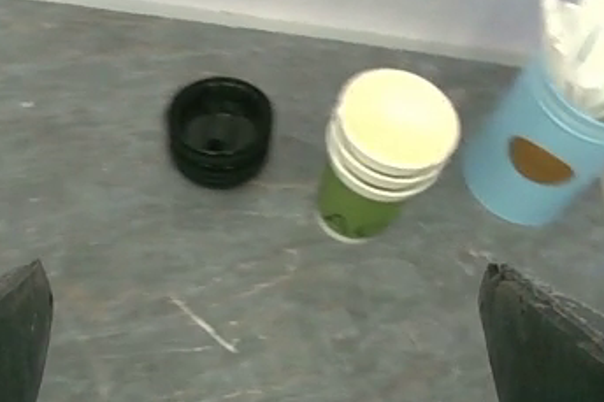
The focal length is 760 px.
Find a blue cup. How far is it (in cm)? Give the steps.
Pixel: (541, 151)
Endpoints: (494, 109), (590, 183)
Span in the image = sqrt((590 - 494)^2 + (183 - 109)^2) = 121 px
True span ≈ 9.9 cm
Distance = focal length * true span / span in the image = 760 * 9.9 / 121 = 62.2 cm
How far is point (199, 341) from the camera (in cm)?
58.9
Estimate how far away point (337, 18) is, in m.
0.78
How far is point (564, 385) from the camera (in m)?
0.11
